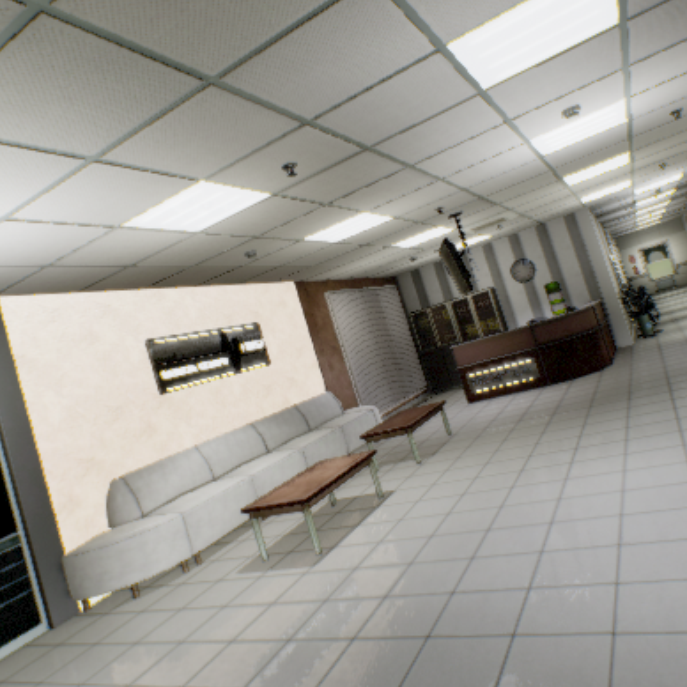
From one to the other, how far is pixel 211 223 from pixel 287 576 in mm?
3327

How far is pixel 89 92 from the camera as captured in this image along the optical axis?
8.94ft

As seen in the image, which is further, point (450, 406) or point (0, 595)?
point (450, 406)

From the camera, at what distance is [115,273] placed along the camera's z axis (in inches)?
248

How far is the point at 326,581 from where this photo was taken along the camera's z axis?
461cm

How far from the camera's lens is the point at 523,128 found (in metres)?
5.48

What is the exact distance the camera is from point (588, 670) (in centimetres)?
267

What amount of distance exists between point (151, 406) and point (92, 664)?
328 centimetres

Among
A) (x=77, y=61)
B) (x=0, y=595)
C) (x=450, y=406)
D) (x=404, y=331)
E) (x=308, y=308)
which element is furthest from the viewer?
(x=404, y=331)

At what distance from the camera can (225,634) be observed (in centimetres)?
419

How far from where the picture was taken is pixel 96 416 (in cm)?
644

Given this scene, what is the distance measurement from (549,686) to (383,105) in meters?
3.53

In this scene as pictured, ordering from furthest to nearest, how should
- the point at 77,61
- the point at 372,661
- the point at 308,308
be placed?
1. the point at 308,308
2. the point at 372,661
3. the point at 77,61

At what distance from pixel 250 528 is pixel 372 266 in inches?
260

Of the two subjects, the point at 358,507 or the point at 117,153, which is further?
the point at 358,507

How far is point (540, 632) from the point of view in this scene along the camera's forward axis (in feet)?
10.0

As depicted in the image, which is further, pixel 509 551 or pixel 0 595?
pixel 0 595

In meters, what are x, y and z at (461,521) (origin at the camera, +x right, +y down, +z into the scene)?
(1.02, 1.54, 5.04)

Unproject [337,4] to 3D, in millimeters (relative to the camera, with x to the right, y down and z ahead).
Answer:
(-31, -1618, 2623)

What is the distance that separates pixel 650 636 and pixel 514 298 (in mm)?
11897

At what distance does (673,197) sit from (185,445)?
16.2 meters

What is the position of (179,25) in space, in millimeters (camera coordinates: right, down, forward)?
(-726, -1410, 2430)

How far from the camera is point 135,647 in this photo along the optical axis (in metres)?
4.45
